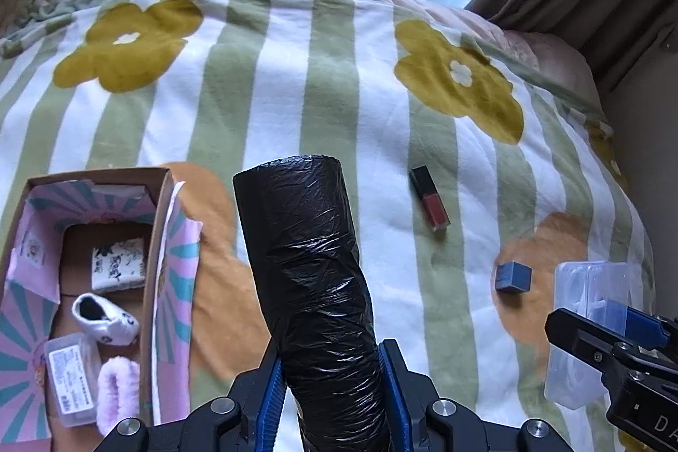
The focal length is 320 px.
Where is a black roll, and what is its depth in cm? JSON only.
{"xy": [295, 215], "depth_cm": 10.1}
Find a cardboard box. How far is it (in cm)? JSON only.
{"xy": [67, 215], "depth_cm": 25.9}
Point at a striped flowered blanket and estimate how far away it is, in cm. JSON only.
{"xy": [214, 71], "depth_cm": 34.6}
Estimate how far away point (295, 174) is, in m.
0.101
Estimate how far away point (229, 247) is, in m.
0.328
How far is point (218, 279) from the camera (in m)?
0.314
